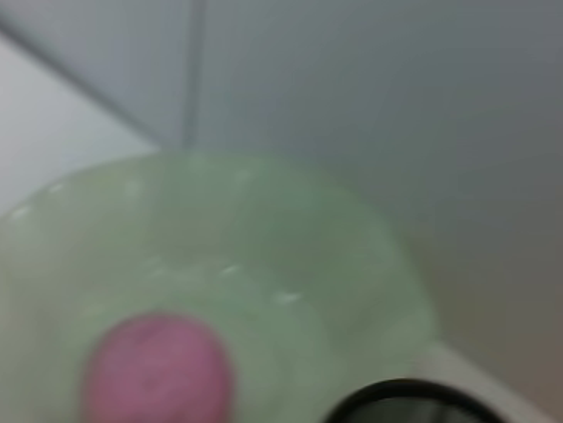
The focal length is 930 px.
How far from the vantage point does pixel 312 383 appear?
0.470 m

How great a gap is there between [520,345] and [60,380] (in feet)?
0.723

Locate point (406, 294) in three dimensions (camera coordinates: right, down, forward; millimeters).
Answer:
(62, 41, 462)

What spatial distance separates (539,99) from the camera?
0.385m

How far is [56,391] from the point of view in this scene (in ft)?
1.471

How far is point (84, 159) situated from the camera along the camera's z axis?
0.593m

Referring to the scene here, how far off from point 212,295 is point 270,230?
46 mm

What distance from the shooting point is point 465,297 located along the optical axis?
0.472m

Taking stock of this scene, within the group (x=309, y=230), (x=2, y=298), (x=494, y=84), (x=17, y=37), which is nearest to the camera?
(x=494, y=84)

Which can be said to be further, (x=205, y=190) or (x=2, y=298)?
(x=205, y=190)

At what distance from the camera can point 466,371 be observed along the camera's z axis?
19.29 inches

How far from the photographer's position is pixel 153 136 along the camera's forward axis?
2.011 ft

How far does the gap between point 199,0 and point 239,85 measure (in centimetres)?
5.1

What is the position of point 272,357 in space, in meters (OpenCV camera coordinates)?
(-0.004, 0.074, 0.482)

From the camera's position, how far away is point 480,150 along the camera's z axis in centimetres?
42.1

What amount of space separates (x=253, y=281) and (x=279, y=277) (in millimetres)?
15

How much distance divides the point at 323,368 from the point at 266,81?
15.6 cm

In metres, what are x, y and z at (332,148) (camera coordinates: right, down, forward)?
(0.027, -0.033, 0.493)

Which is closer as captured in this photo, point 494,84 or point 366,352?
point 494,84

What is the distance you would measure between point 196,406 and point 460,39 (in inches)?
7.63

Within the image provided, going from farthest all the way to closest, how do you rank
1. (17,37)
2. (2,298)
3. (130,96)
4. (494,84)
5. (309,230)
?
1. (17,37)
2. (130,96)
3. (309,230)
4. (2,298)
5. (494,84)

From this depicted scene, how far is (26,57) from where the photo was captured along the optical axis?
673mm

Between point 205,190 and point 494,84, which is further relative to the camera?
point 205,190
